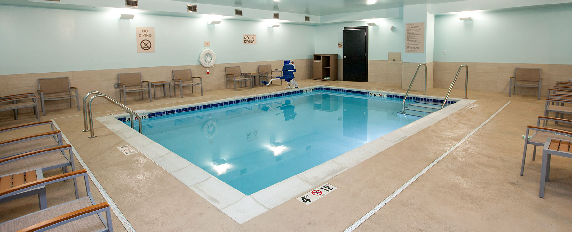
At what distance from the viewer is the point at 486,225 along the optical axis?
2130 mm

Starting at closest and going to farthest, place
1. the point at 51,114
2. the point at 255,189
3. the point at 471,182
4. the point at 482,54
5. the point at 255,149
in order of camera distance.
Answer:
the point at 471,182 → the point at 255,189 → the point at 255,149 → the point at 51,114 → the point at 482,54

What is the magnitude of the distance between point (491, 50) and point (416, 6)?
2.22 metres

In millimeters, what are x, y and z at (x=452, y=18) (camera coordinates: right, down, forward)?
(4524, -2645, 8587)

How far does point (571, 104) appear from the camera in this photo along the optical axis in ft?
19.8

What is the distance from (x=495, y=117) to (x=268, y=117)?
4108 millimetres

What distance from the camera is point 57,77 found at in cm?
687

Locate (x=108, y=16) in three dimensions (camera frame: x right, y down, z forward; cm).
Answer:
(-401, -226, 732)

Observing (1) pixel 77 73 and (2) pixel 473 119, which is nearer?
(2) pixel 473 119

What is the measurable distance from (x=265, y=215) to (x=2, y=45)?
6903 millimetres

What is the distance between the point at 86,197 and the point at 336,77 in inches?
411

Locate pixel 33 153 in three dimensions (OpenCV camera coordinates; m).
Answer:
(-1.95, 0.29, 2.51)

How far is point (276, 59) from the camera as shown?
11038 mm

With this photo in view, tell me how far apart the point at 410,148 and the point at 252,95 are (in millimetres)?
5203

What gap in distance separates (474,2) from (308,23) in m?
5.22

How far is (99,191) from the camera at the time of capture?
9.20 feet

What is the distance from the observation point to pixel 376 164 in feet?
10.8

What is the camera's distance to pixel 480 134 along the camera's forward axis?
431cm

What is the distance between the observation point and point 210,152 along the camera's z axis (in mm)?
4601

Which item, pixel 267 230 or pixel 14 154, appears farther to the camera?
pixel 14 154

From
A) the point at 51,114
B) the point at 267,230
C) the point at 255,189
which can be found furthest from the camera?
the point at 51,114

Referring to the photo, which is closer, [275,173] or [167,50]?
[275,173]

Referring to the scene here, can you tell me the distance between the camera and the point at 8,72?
6371 mm
